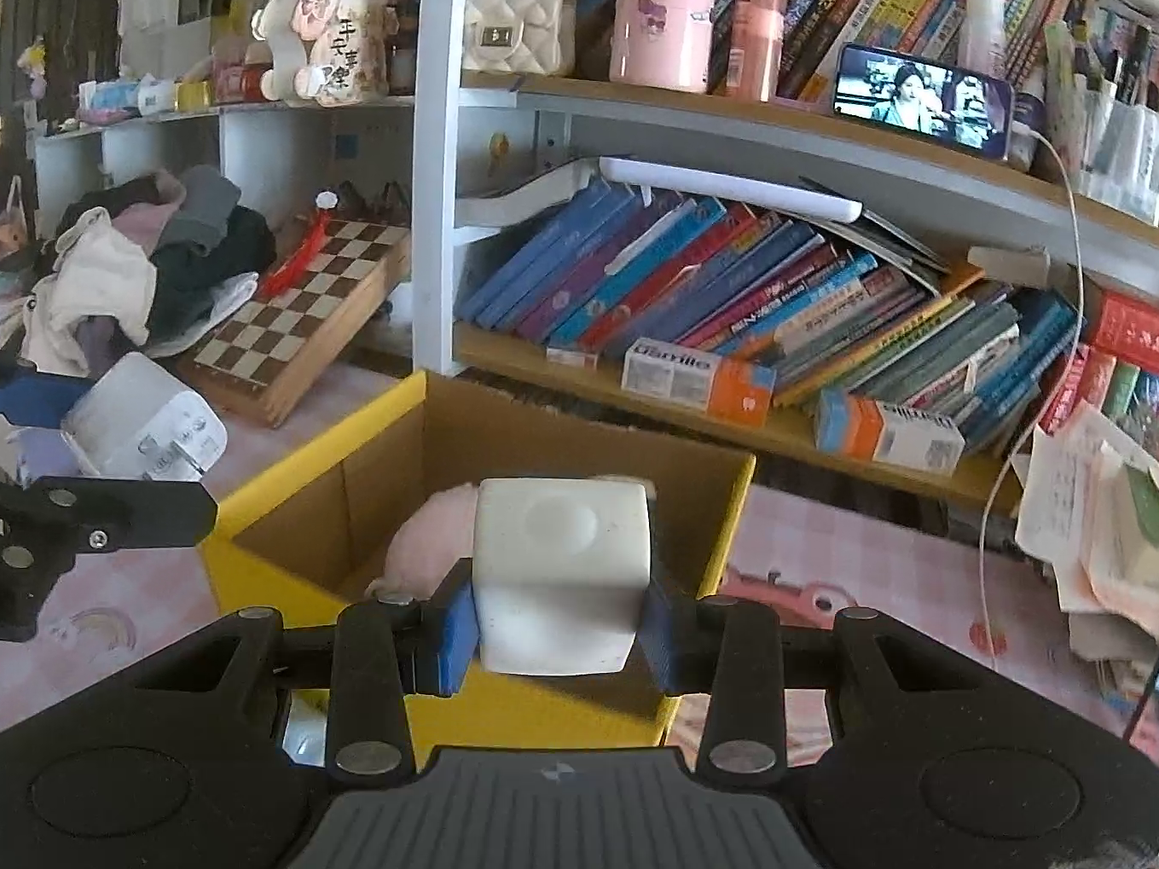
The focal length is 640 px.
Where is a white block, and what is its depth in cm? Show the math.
Location: (564, 552)
Opposite edges: (473, 576), (649, 576)
Size in the image = 649 − 473 = 176 px
True size ≈ 3.5 cm
Distance from the camera = focal length × true size / size in the image = 640 × 3.5 / 176 = 12.7 cm
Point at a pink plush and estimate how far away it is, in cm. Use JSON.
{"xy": [426, 547], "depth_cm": 36.0}
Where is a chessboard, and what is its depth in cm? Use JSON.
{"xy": [256, 367], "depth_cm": 57.4}
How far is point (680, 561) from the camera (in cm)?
41.5
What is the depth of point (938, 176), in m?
0.492
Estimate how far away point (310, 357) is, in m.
0.597
